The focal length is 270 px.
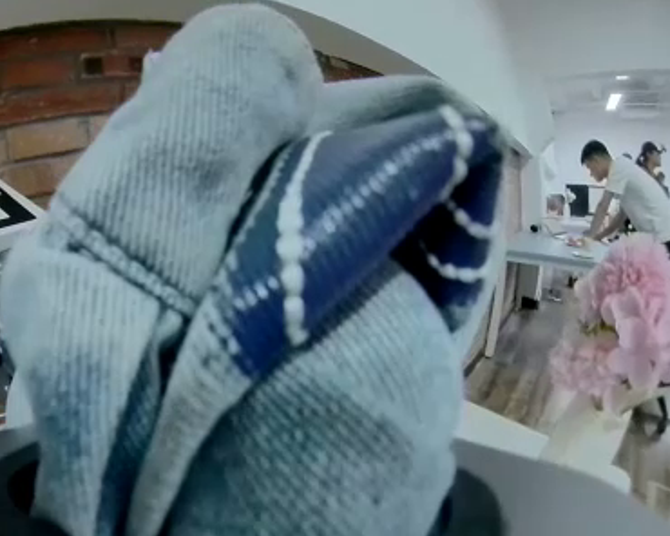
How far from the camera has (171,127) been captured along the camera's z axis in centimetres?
5.3

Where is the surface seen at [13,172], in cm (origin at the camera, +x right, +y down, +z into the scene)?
(-40.1, -14.6, 18.7)

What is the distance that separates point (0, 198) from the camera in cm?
9.3

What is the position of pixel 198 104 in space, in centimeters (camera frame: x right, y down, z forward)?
(-3.0, -4.1, 5.6)

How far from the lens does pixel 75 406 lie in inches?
1.54

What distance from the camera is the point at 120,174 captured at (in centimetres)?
4.8

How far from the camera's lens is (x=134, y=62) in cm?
29.6

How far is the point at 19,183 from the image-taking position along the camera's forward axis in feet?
0.639

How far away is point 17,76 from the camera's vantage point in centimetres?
16.6

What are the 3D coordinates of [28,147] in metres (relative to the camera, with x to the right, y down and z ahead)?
(-0.386, -0.183, 0.198)

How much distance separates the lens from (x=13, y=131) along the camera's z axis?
17.9cm

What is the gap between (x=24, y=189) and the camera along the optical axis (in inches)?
7.93
